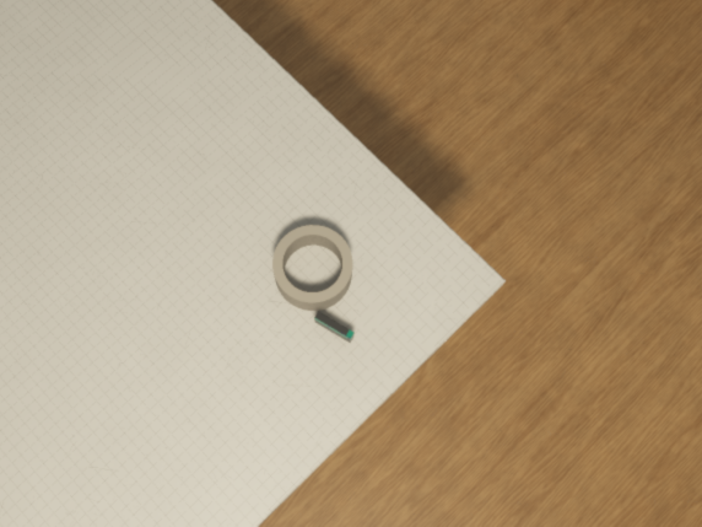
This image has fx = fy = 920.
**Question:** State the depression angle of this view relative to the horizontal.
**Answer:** 75 degrees

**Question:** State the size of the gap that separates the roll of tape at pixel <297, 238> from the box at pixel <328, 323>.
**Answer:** 0.7 centimeters

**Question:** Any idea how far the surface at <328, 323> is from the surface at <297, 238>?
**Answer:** 11.5 centimeters

